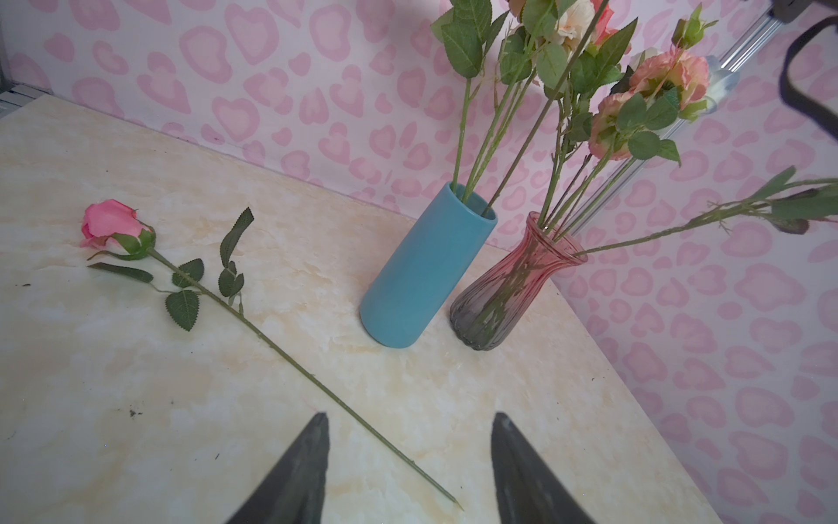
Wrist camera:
Hey, is the blue vase @ column 426, row 267 within 10 centimetres of your fingertips right now? Reply YES or NO.
NO

